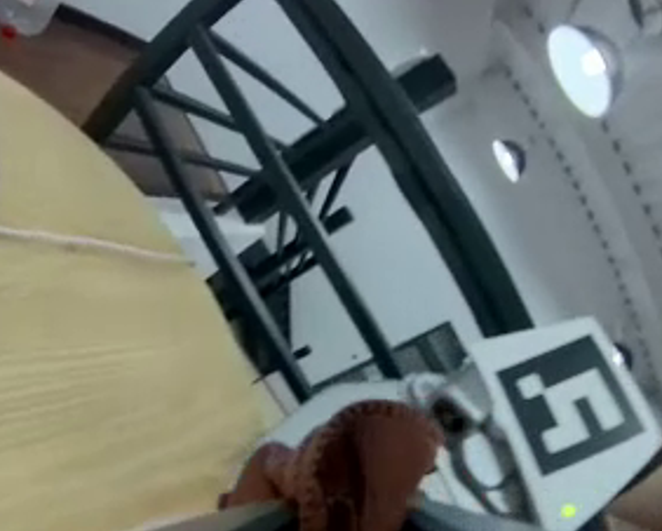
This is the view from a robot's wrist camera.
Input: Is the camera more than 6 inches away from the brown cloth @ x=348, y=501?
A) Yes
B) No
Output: B
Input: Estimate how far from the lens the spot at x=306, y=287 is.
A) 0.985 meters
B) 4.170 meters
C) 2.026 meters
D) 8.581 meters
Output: B
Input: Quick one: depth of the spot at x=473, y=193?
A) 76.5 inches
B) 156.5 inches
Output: B
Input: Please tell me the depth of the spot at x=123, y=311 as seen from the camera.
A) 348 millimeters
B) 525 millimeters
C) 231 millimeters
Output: C
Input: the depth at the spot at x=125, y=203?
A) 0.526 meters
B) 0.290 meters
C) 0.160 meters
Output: B
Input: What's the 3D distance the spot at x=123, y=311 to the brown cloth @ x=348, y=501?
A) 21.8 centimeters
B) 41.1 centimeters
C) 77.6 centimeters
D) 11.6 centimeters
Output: A
